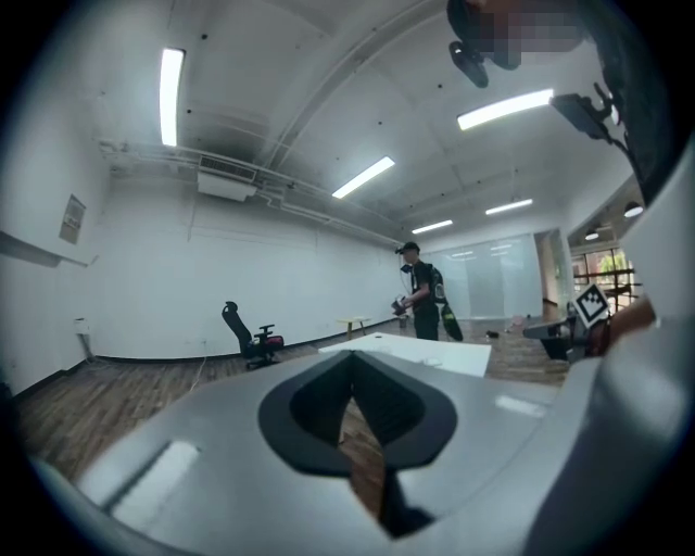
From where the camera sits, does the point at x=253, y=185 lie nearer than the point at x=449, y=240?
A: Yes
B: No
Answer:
A
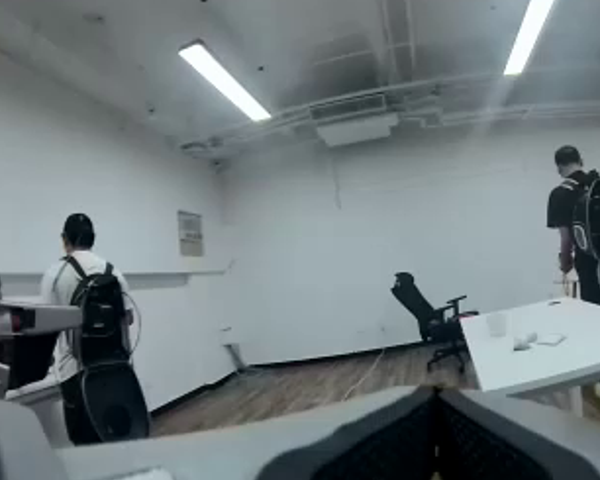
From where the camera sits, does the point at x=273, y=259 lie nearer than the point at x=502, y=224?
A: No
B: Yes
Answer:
A
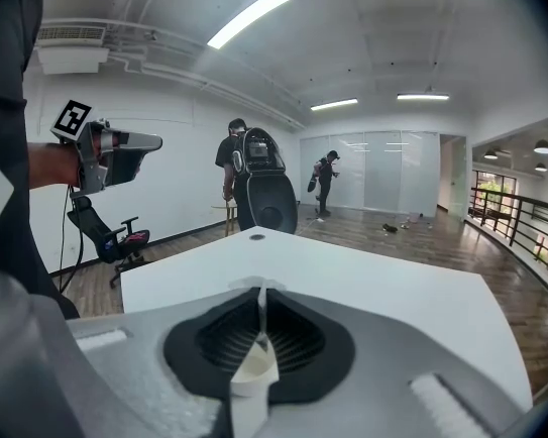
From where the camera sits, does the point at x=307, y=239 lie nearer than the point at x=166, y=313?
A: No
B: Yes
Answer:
A
